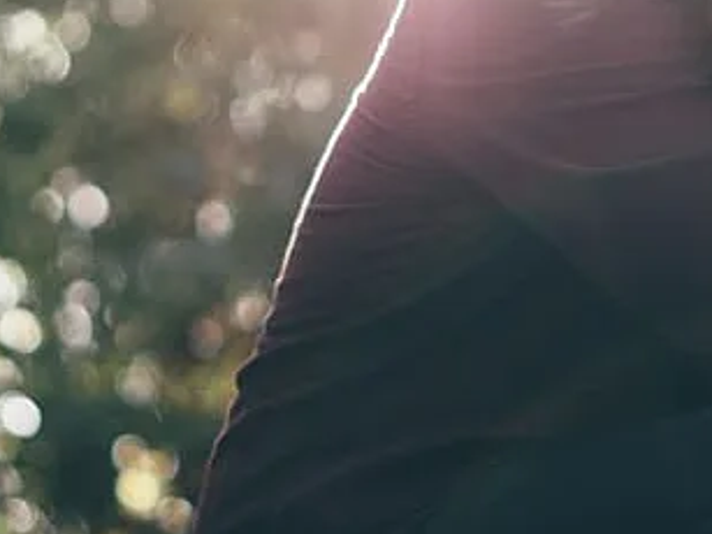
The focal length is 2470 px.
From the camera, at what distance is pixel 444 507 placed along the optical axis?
7.24ft

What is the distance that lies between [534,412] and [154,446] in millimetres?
4258

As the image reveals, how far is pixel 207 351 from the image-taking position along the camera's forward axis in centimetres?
663

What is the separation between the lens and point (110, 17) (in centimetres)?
668

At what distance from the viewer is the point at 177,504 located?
22.0 feet

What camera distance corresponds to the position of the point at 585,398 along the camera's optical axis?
87.7 inches

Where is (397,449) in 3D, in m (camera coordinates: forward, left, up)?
(2.25, -0.04, -0.16)

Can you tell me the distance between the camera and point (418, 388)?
226 centimetres

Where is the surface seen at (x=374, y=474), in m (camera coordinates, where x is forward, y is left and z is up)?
(2.25, -0.02, -0.19)

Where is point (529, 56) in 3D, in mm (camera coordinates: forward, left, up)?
(2212, -155, 188)

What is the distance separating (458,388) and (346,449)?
117 millimetres

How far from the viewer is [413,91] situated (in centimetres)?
230

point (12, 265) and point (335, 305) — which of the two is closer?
point (335, 305)

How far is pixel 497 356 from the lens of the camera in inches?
88.5

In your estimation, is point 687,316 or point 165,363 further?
point 165,363

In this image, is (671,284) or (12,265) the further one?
(12,265)

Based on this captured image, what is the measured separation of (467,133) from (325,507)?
0.36 meters

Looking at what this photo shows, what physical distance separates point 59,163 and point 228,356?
0.68 m

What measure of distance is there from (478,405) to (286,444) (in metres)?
0.19

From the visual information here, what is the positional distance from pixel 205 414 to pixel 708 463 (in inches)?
173

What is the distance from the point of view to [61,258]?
6.58 m
